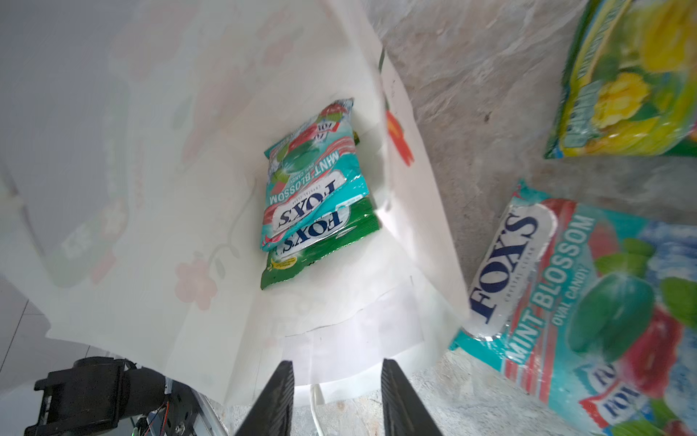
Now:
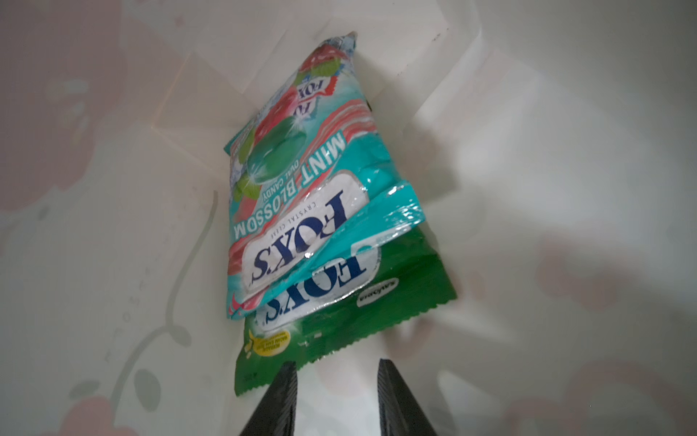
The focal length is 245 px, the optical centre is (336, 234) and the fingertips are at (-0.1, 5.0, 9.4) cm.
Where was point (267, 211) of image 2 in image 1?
[291, 189]
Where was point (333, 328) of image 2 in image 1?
[322, 250]
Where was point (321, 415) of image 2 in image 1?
[309, 296]
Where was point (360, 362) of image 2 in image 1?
[334, 267]
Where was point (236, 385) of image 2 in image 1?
[261, 285]
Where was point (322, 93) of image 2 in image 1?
[330, 130]
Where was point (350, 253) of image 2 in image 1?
[334, 209]
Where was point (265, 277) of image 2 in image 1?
[287, 223]
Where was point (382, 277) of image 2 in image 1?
[349, 225]
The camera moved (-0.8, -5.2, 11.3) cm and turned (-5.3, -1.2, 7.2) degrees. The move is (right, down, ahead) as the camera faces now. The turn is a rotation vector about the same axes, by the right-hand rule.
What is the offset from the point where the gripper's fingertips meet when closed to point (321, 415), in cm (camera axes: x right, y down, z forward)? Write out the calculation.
In image 1: (309, 296)
Lens distortion: small
Without the rotation = (309, 296) rotated by (5.3, 1.2, -7.2) degrees = (321, 275)
Disparity in y = 275 - 415 = -140 px
Pixels from centre = 275 - 234 = 41 px
Depth = (focal length * move down - pixels from centre * move ahead) / disparity = (245 * (-5.2) - 41 * 11.3) / (-140) = (-1274 - 463.3) / (-140) = -1737.3 / (-140) = 12.4 cm
Right of the camera ~ -0.7 cm
Down from the camera ~ 8.5 cm
Offset = (right, down, depth) - fingertips = (-0.7, 8.5, 12.4) - (-0.1, 5.0, 9.4) = (-0.6, 3.5, 3.0) cm
Between the fingers? no
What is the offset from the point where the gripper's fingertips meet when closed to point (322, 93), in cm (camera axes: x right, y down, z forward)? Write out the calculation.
In image 1: (330, 130)
Lens distortion: small, but non-square pixels can throw off triangulation
Depth ~ 14.9 cm
Right of the camera ~ -0.8 cm
Down from the camera ~ -8.1 cm
Offset = (right, down, depth) - fingertips = (-0.8, -8.1, 14.9) - (-0.1, 5.0, 9.4) = (-0.7, -13.1, 5.5) cm
Between the fingers? no
